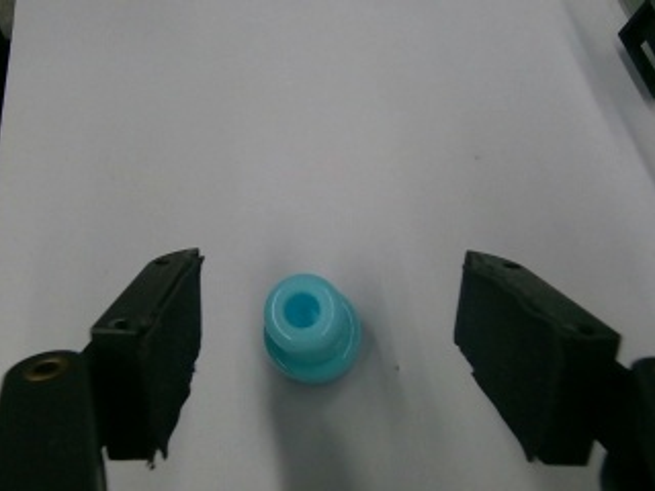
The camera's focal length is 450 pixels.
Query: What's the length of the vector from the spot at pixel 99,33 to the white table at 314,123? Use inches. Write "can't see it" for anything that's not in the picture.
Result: 4.2
